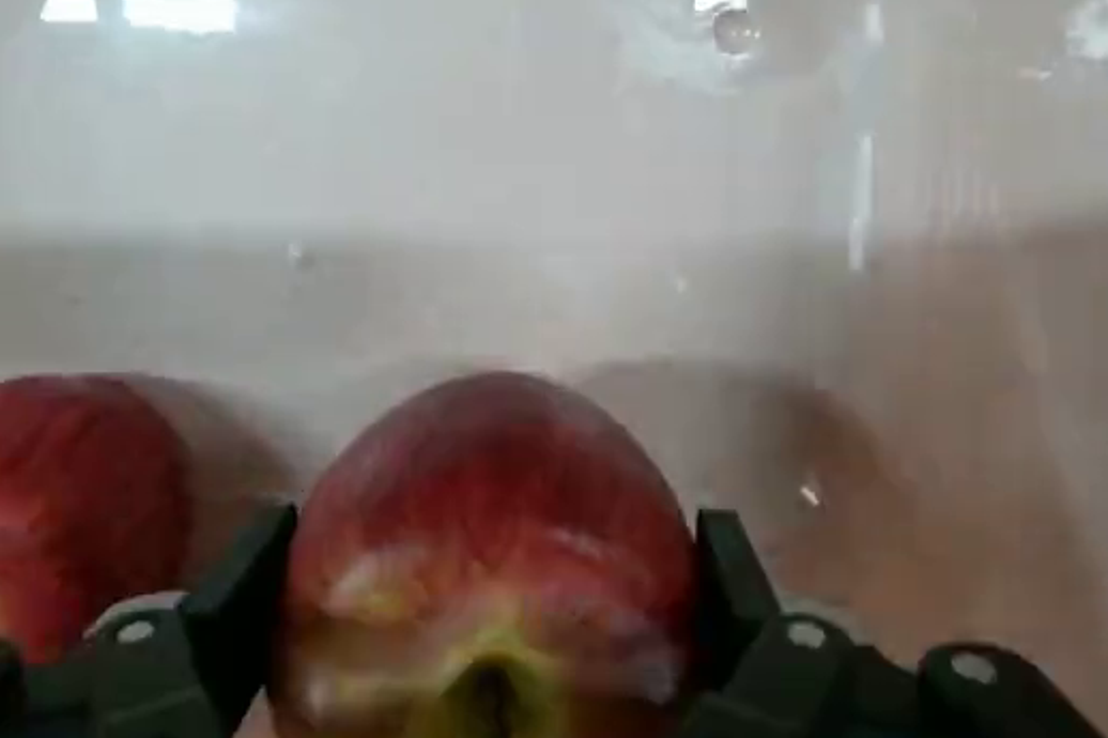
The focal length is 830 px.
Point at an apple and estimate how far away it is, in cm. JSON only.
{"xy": [490, 593], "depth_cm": 11.1}
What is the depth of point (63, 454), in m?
0.168
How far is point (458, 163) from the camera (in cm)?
20.5
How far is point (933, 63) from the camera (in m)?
0.199
